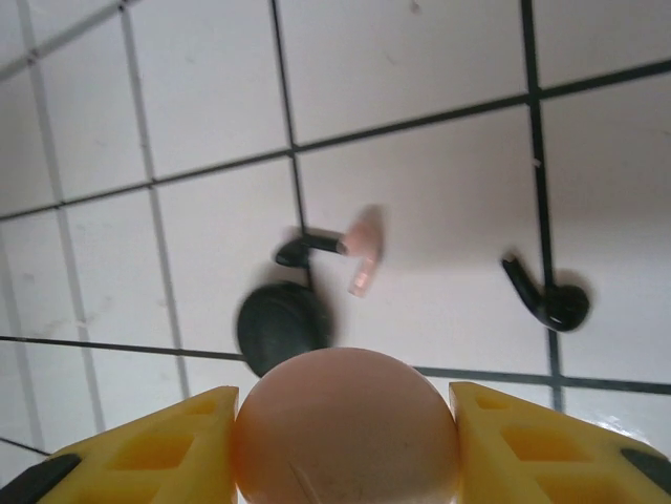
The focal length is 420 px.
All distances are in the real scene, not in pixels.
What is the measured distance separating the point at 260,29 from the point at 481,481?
7.60 inches

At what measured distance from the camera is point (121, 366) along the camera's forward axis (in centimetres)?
27.8

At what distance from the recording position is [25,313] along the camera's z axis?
333 mm

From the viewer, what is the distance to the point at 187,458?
0.206 ft

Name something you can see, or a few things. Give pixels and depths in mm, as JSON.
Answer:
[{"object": "desk", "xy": [440, 63], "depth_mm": 152}, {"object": "disc", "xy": [281, 326], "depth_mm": 183}, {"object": "charging case", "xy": [347, 404], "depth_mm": 80}, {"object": "earbud", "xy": [363, 247], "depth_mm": 168}]

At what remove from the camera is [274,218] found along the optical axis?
0.652 feet

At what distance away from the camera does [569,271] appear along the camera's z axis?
0.463ft

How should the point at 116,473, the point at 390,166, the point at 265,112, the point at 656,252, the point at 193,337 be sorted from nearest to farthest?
the point at 116,473 < the point at 656,252 < the point at 390,166 < the point at 265,112 < the point at 193,337

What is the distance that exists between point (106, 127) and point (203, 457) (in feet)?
0.80

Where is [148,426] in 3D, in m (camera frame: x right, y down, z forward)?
(-0.033, 0.030, 0.073)

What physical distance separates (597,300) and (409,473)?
0.10 metres

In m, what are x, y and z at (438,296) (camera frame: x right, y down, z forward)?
(0.041, 0.016, 0.165)

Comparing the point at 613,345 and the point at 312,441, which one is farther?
the point at 613,345

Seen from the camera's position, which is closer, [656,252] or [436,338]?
[656,252]

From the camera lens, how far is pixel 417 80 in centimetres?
15.7

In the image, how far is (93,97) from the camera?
0.827 ft

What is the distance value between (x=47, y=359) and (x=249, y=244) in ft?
0.78

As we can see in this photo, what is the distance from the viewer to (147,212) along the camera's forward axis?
9.55 inches
